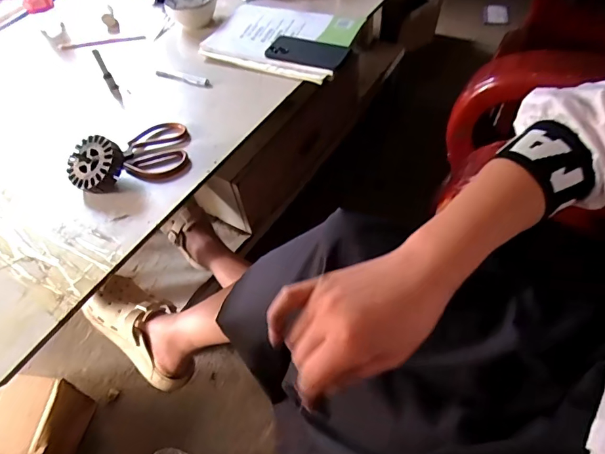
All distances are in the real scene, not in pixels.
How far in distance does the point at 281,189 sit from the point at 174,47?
0.426 m

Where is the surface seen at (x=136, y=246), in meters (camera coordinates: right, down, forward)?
(-0.234, 0.027, 0.600)

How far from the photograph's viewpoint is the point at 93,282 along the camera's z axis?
22.02 inches

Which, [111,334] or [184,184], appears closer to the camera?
[184,184]

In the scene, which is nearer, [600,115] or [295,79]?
[600,115]

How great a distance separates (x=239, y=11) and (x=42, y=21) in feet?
1.566

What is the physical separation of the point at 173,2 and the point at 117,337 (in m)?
0.730

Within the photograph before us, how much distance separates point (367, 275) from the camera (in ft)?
1.036

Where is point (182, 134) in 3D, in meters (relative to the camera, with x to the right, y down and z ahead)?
(-0.206, -0.159, 0.725)

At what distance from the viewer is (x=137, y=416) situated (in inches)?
34.78

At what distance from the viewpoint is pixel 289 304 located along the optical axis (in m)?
0.317

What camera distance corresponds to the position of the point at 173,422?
0.878m

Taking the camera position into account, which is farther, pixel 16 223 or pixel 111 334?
pixel 111 334

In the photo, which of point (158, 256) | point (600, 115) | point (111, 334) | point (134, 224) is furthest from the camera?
point (158, 256)

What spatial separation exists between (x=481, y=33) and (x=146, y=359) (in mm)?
1530

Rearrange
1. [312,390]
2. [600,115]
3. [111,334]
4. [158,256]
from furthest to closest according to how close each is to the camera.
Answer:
1. [158,256]
2. [111,334]
3. [600,115]
4. [312,390]

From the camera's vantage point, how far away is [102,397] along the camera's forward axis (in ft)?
2.929

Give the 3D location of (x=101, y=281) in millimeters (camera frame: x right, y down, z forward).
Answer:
(-268, 72, 565)

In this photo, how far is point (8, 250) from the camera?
601 mm

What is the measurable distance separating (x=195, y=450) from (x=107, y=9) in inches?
40.06

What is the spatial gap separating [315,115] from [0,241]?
0.658 m

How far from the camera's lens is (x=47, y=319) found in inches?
20.93

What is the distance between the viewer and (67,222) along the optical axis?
63.3 centimetres
